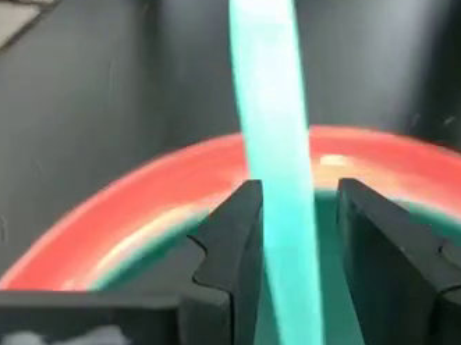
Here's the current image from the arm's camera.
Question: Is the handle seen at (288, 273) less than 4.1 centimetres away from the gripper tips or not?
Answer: Yep.

